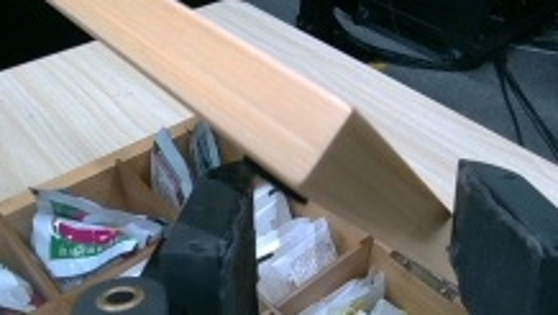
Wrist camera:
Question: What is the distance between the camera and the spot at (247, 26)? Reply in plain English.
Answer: The spot at (247, 26) sits about 0.638 m away.

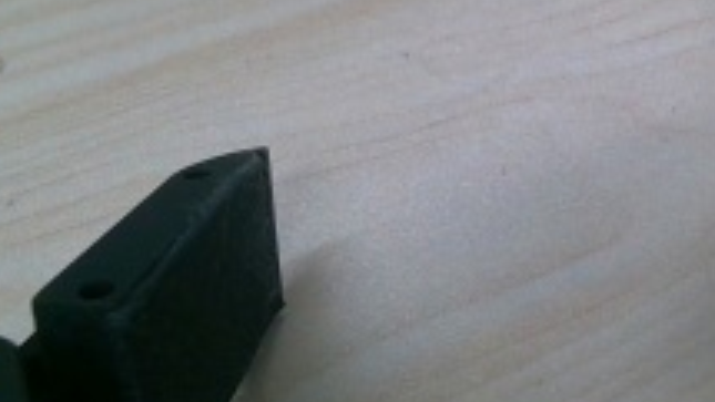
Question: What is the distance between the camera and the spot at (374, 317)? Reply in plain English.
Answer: The spot at (374, 317) sits about 0.103 m away.

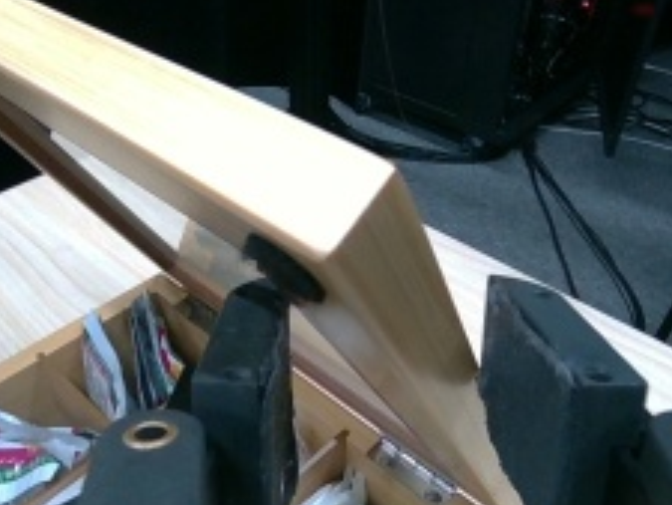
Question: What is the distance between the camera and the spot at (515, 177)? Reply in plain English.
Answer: The spot at (515, 177) sits about 1.763 m away.

